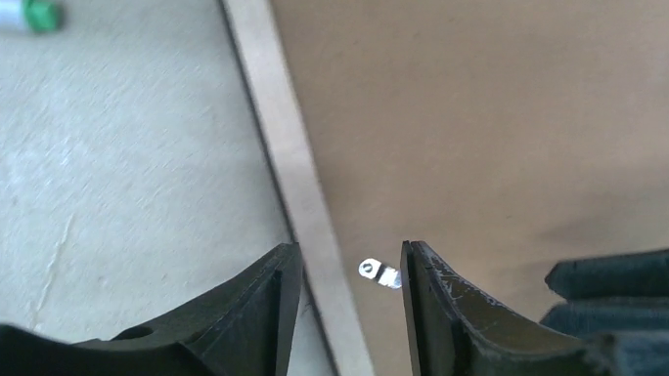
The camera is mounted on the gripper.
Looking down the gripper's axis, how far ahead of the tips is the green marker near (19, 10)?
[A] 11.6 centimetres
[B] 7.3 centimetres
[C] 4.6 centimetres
C
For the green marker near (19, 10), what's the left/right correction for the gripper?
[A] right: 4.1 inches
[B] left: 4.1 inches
B
